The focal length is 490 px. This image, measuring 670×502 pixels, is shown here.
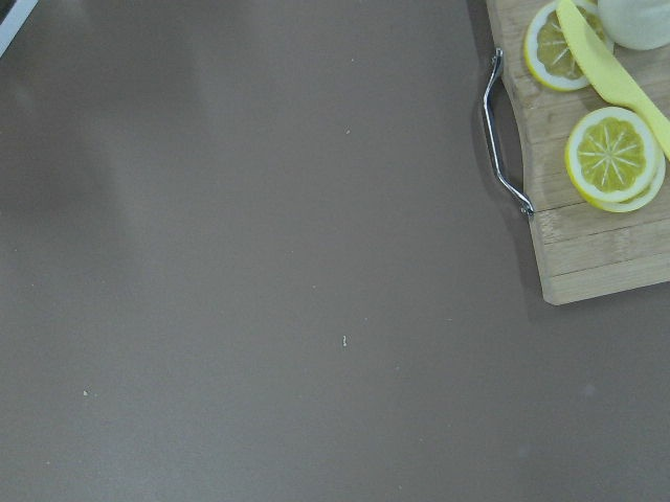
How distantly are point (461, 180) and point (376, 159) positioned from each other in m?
0.06

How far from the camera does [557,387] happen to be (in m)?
0.35

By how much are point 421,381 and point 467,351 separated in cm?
3.9

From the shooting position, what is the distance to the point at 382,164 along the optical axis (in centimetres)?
33.9

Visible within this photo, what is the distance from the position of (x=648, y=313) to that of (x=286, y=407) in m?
0.27

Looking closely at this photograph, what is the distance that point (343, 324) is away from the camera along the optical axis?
34.7 centimetres

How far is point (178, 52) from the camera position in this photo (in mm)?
334

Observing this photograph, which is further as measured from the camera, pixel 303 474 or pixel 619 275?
pixel 303 474

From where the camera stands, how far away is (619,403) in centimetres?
35.2

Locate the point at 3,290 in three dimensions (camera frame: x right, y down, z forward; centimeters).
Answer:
(-23.5, 2.6, 34.3)

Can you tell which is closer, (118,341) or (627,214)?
(627,214)

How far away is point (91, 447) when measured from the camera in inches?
13.82

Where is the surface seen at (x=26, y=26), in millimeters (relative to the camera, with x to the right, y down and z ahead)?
(-212, -156, 332)

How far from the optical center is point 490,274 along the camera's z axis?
34.5 cm

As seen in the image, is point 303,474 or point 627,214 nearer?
point 627,214

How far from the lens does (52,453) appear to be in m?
0.35

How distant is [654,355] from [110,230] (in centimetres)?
39.8

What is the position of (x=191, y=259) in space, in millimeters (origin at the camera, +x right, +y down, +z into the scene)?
(-102, 4, 343)

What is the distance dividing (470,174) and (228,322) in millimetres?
200

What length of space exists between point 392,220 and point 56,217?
235 millimetres

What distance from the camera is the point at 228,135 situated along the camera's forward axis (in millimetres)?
337
